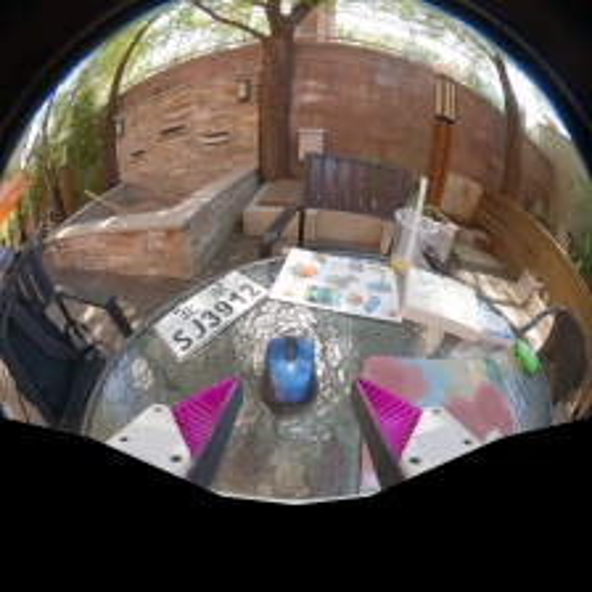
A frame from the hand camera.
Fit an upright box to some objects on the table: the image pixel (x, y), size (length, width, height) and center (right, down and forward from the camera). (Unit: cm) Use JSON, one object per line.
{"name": "blue computer mouse", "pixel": [289, 384], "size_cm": [8.1, 5.7, 3.1], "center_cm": [-0.8, 8.5, 24.6]}

